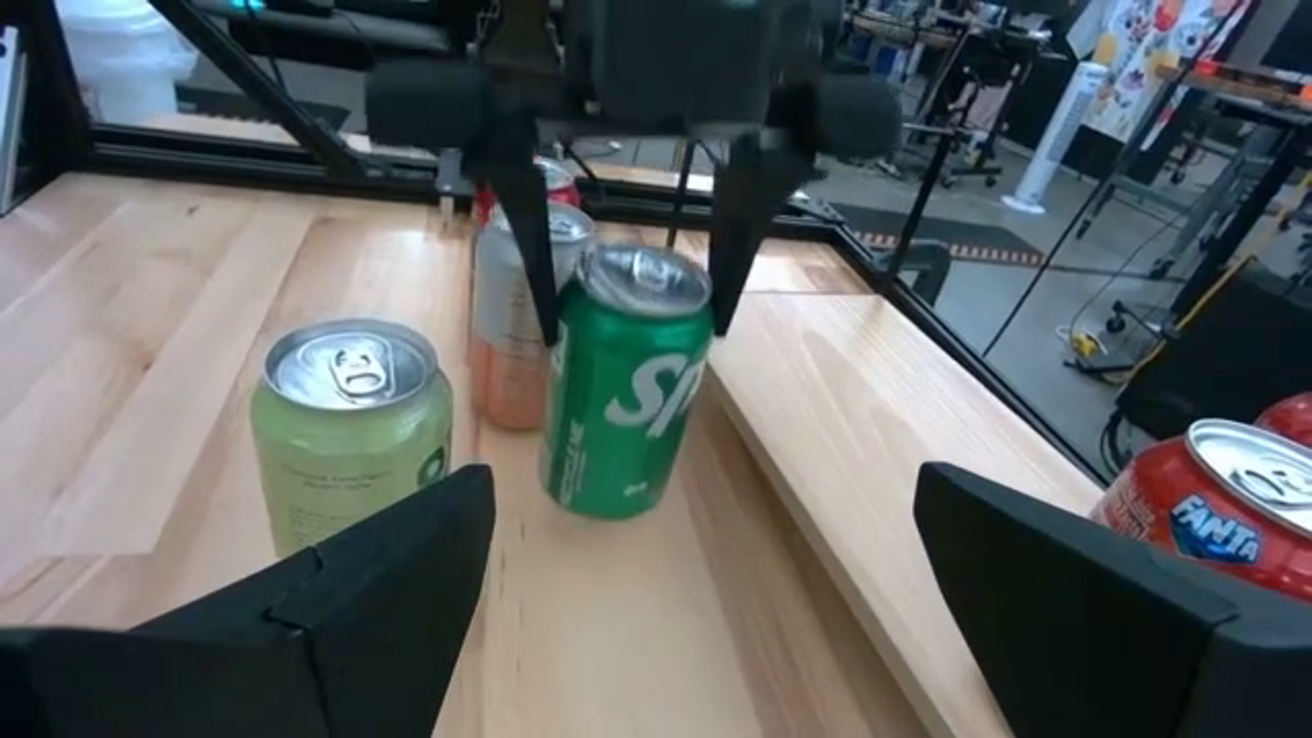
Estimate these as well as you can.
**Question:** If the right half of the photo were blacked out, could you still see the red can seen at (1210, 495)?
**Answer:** No

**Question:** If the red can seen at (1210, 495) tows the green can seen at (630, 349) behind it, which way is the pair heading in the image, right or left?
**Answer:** Right

